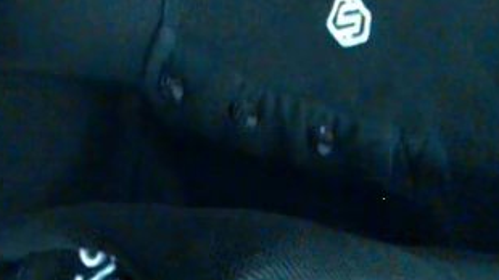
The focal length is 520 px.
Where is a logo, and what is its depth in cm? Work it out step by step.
Position in the image: (350, 16)
Edge pixels: (335, 0), (363, 42)
Size in the image = √((363 - 335)² + (42 - 0)²) = 50 px
Real size ≈ 2.3 cm
Distance from the camera = focal length · real size / size in the image = 520 · 2.3 / 50 = 23.9 cm
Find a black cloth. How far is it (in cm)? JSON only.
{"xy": [156, 74], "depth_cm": 18.5}
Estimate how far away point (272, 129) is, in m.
0.210
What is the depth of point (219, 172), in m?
0.202
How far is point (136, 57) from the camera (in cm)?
18.0
